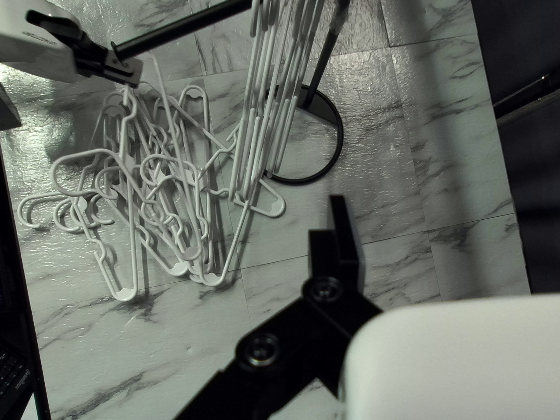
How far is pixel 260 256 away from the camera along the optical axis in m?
0.640

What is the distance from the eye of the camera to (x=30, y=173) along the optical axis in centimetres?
61.7

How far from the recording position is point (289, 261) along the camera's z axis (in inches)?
25.32

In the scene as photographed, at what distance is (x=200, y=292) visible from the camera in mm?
628

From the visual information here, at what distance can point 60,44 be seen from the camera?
457 millimetres

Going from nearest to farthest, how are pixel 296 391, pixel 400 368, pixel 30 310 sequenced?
pixel 400 368
pixel 296 391
pixel 30 310

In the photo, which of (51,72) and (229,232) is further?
(229,232)

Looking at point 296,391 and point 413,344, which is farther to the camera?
point 296,391

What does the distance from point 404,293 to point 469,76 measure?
379mm

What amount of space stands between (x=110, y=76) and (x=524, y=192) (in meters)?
0.767

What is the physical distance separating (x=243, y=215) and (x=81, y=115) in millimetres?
285

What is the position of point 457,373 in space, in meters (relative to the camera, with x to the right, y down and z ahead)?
(0.028, 0.026, 0.064)

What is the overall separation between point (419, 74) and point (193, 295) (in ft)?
1.678

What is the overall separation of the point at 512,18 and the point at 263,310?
69.8 cm

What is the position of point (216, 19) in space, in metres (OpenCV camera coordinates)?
(-0.048, -0.145, 0.317)

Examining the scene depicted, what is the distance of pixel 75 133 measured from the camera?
62.5 cm

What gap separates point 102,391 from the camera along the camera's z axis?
0.607 meters

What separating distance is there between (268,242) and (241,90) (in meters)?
0.244

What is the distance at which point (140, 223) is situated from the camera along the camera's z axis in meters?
0.627

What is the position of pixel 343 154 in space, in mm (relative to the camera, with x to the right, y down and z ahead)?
(103, -90, 663)

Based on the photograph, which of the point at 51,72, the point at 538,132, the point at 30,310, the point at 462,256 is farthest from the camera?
the point at 538,132

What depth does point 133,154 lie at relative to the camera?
0.631 meters

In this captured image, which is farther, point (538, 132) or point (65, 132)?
point (538, 132)
